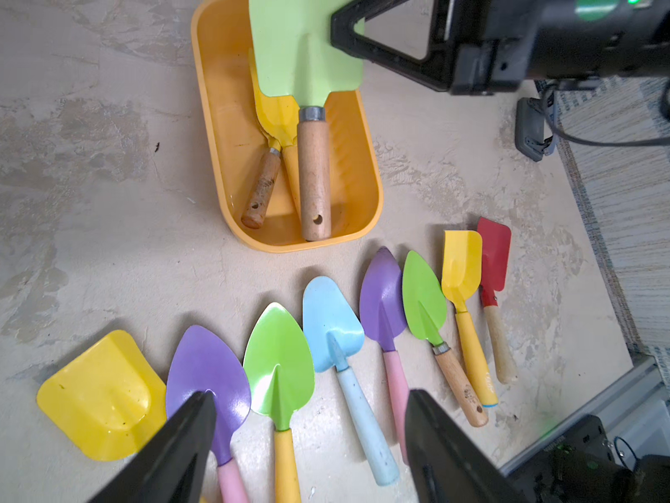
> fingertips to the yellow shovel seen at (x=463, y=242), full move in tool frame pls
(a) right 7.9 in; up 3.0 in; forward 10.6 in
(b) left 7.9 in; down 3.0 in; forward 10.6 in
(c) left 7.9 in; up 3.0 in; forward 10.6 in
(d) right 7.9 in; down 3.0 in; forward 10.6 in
d
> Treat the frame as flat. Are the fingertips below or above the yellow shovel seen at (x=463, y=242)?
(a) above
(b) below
b
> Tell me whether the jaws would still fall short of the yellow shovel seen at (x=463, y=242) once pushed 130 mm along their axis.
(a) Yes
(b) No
a
